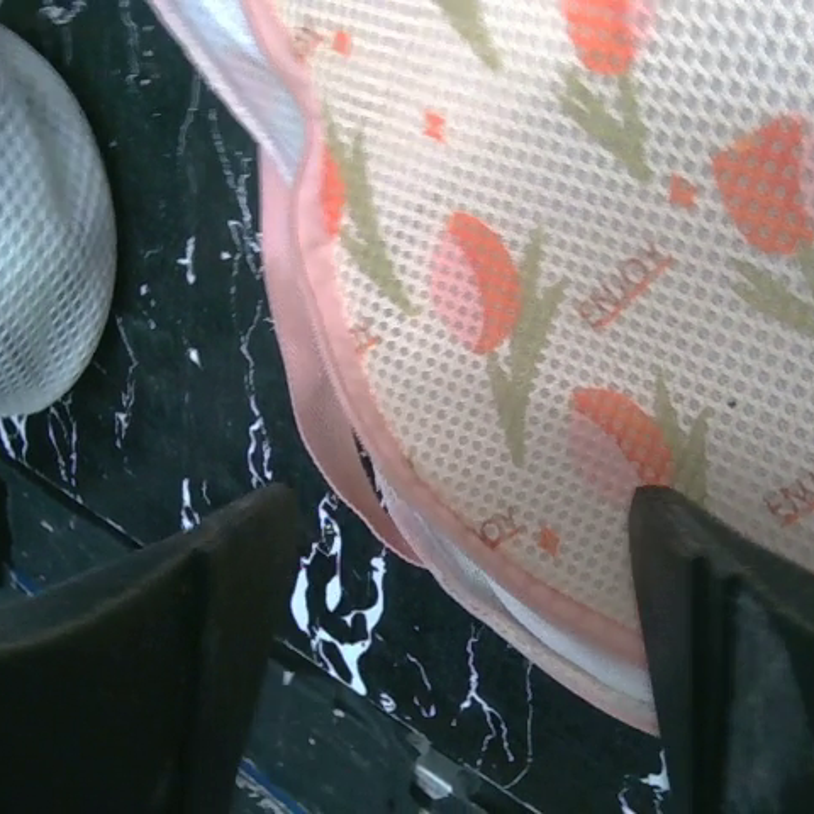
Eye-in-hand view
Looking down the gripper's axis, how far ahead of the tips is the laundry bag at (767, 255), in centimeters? 1.7
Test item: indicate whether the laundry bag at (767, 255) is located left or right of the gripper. right
